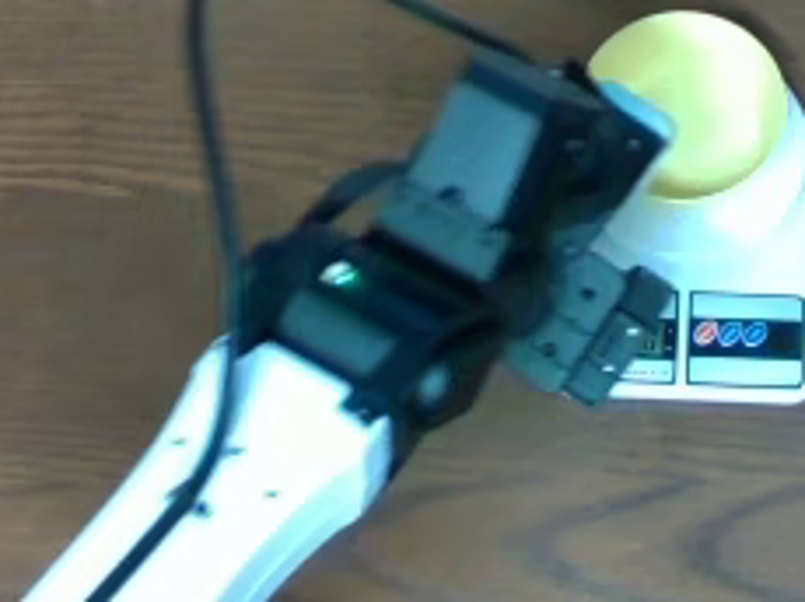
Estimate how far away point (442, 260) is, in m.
0.576
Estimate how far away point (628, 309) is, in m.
0.718
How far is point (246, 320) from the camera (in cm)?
51.7
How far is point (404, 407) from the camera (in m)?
0.516
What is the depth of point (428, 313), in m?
0.528
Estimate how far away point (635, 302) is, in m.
0.716
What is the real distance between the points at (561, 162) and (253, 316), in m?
0.134
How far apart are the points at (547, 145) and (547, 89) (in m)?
0.025
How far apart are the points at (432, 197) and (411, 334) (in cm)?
7.0
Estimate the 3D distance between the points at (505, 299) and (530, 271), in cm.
3.9
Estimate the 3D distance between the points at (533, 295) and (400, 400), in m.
0.146
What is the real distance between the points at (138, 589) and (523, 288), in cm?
22.2
